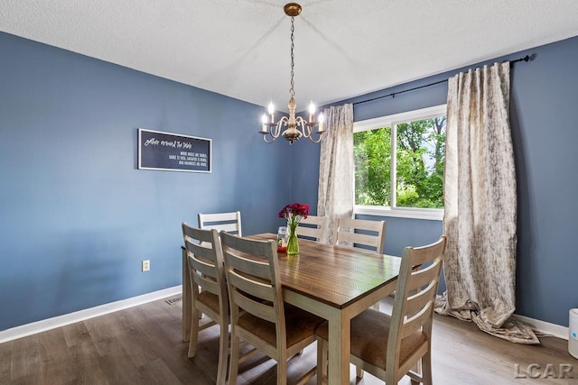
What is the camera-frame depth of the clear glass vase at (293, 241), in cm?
199.2
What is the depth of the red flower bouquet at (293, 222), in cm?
195.7
